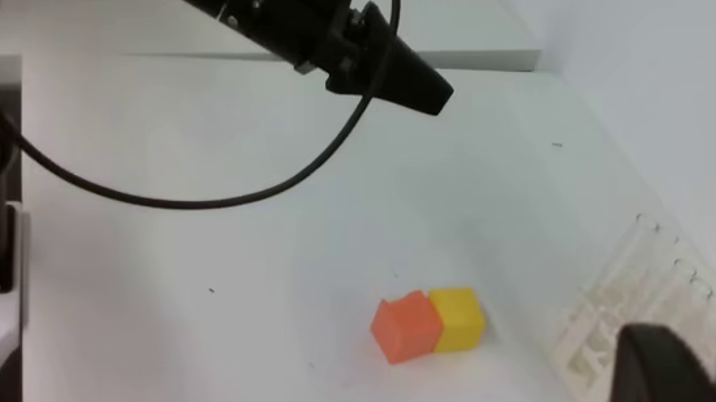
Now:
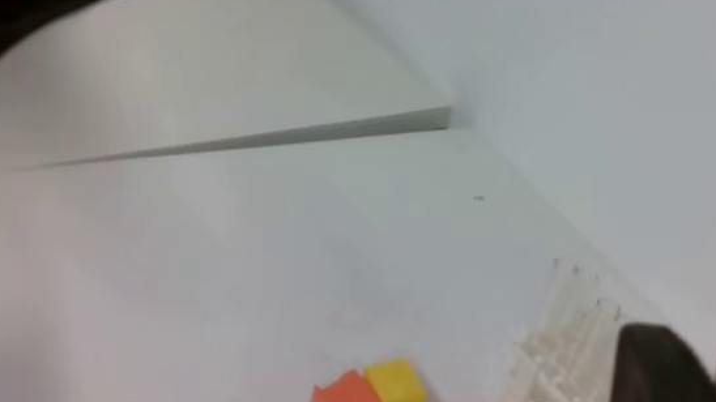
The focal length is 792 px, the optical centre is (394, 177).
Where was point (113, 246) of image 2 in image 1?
[204, 140]
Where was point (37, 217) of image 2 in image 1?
[137, 103]
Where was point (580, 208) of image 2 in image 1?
[659, 169]
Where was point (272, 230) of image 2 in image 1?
[353, 147]
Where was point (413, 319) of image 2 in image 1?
[479, 252]
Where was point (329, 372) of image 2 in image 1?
[395, 289]
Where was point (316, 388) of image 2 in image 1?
[383, 301]
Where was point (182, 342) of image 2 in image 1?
[261, 240]
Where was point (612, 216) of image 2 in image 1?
[690, 181]
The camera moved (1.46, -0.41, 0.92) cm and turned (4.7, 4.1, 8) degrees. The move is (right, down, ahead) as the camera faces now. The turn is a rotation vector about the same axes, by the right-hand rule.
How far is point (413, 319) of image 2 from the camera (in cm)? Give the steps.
Match in image 1: (479, 252)
Lens distortion: small
Without the rotation = (479, 252) rotated by (-4.7, -4.1, -8) degrees = (437, 309)
Parallax in x = 437 - 413 = 24 px
Pixels from centre = 437 - 394 = 43 px
Depth = (focal length * move right - pixels from centre * move ahead) / parallax = (792 * 1.46 - 43 * 0.92) / 24 = (1156.32 - 39.56) / 24 = 1116.76 / 24 = 46.5 cm
